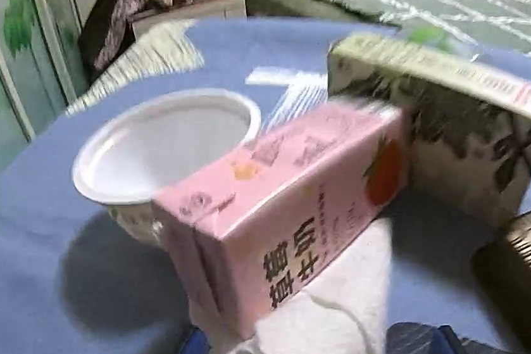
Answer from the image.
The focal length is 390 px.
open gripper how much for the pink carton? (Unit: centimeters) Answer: approximately 5.8 centimeters
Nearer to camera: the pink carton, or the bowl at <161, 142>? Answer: the pink carton
